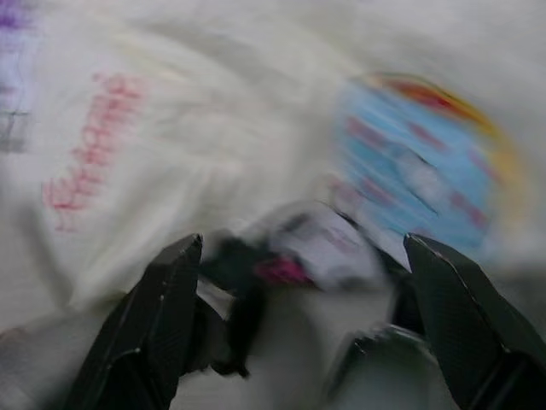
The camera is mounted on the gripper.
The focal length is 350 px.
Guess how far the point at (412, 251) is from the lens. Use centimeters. In camera coordinates, the point at (412, 251) has a depth of 10.7 cm.
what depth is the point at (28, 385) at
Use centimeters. The z-distance from the camera to the point at (28, 385) is 19.0 cm.
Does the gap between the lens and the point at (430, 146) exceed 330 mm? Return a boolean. false
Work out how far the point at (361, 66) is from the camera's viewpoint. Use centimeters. The estimated depth of the point at (361, 66) from the camera is 20.7 cm.
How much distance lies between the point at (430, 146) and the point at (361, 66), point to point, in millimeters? Between the point at (430, 146) and the point at (361, 66), the distance is 63 mm.
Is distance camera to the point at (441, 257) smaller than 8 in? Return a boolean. true
